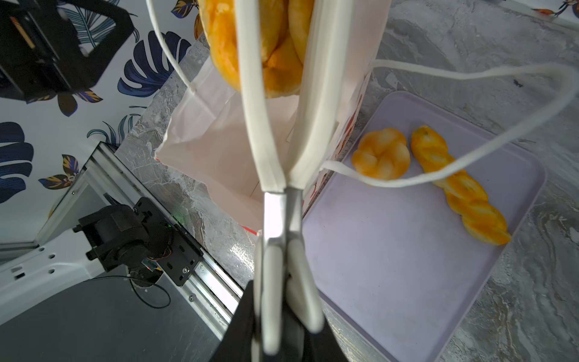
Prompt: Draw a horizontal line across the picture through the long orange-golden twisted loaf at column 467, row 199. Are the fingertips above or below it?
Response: Below.

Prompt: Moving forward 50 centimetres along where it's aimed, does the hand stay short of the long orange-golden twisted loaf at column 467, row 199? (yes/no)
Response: No.

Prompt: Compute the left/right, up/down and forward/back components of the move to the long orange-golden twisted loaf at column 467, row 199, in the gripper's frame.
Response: Right by 28.8 centimetres; down by 8.4 centimetres; forward by 21.2 centimetres.

